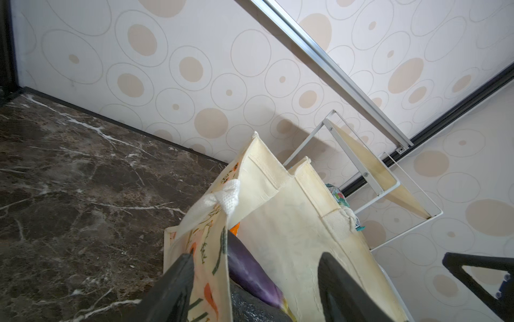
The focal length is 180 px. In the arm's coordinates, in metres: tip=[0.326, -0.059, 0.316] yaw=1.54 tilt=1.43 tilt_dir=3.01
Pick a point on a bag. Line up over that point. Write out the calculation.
Bag: at (318, 224)
Where the gripper would land: (231, 281)
Gap right in the picture ≈ 0.152 m
Gap up in the picture ≈ 0.115 m
Picture right, in the arm's axes = (cos(yaw), sin(yaw)) = (cos(1.54), sin(1.54)) = (0.031, 1.000)
Picture up, in the arm's axes = (-sin(yaw), cos(yaw)) = (-1.000, 0.031)
Move = gap right × picture right + gap up × picture up = 0.152 × (0.031, 1.000) + 0.115 × (-1.000, 0.031) = (-0.110, 0.156) m
New position = tip + move = (0.326, -0.059) + (-0.110, 0.156) = (0.216, 0.097) m
Distance to move = √((-0.110)² + 0.156²) = 0.191 m
Lined up before the move (within 0.02 m)? 0.191 ≥ 0.02, so no
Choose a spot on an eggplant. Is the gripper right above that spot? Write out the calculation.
Eggplant: at (247, 273)
Where the gripper would land: (231, 281)
Gap right in the picture ≈ 0.098 m
Gap up in the picture ≈ 0.076 m
Picture right, in the arm's axes = (cos(yaw), sin(yaw)) = (cos(1.54), sin(1.54)) = (0.031, 1.000)
Picture up, in the arm's axes = (-sin(yaw), cos(yaw)) = (-1.000, 0.031)
Move = gap right × picture right + gap up × picture up = 0.098 × (0.031, 1.000) + 0.076 × (-1.000, 0.031) = (-0.073, 0.100) m
New position = tip + move = (0.326, -0.059) + (-0.073, 0.100) = (0.253, 0.041) m
Distance to move = √((-0.073)² + 0.100²) = 0.124 m
Lined up (within 0.02 m)? 0.124 ≥ 0.02, so no
